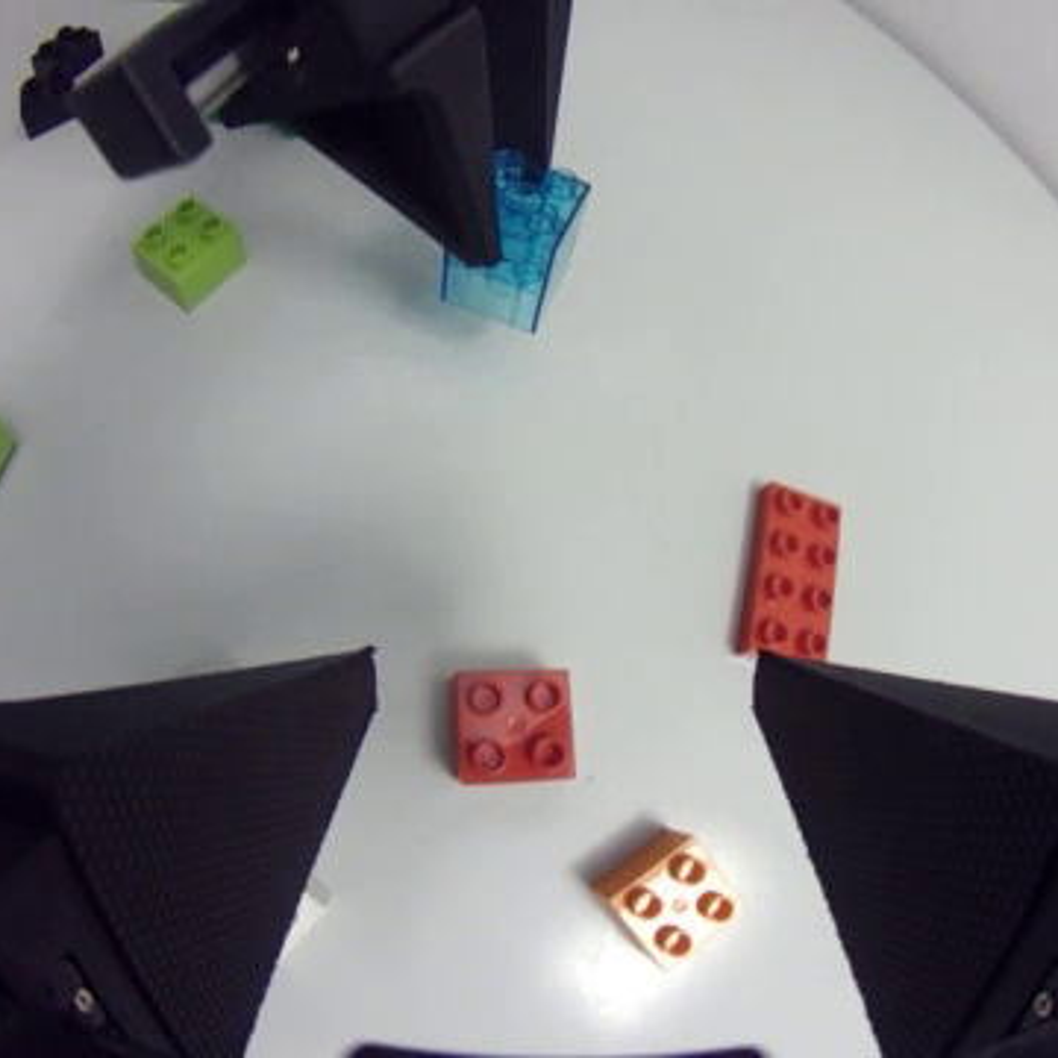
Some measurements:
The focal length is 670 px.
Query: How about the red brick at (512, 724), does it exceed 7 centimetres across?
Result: no
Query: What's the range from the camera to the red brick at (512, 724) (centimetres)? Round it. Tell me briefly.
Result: Looking through the camera, the red brick at (512, 724) is about 17 centimetres away.
